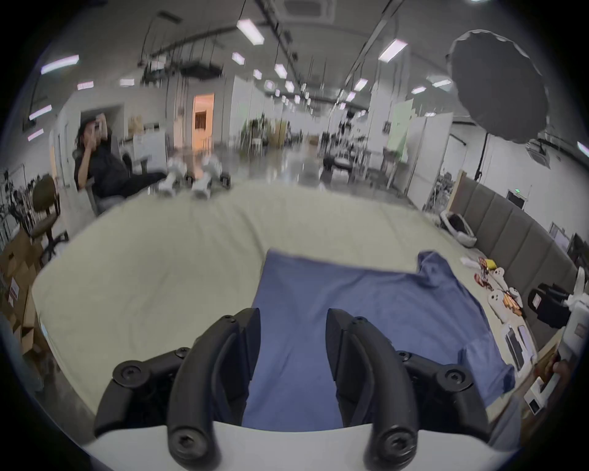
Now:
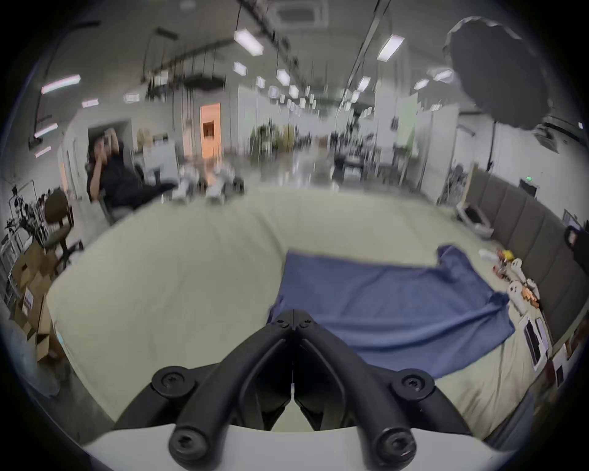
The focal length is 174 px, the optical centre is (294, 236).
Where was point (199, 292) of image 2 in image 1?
[180, 289]
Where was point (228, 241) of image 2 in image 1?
[210, 238]
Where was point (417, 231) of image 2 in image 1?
[399, 237]
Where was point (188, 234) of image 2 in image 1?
[172, 229]
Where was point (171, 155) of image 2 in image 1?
[161, 144]
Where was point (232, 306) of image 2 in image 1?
[211, 303]
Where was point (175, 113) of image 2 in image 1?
[168, 101]
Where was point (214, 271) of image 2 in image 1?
[195, 268]
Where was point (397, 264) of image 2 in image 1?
[376, 269]
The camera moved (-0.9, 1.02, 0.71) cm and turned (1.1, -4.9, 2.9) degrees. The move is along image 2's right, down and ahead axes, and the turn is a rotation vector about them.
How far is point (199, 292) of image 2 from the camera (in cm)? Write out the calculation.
Match in image 1: (180, 289)
Lens distortion: too large to triangulate
Estimated depth ≈ 28.5 cm
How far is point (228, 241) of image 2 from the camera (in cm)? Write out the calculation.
Match in image 1: (210, 238)
Lens distortion: small
Corrected for the turn = (210, 238) rotated by (-1.1, 4.9, -2.9) degrees = (228, 245)
Shift in y = 245 − 241 = 4 px, too small to triangulate
Estimated depth ≈ 42.7 cm
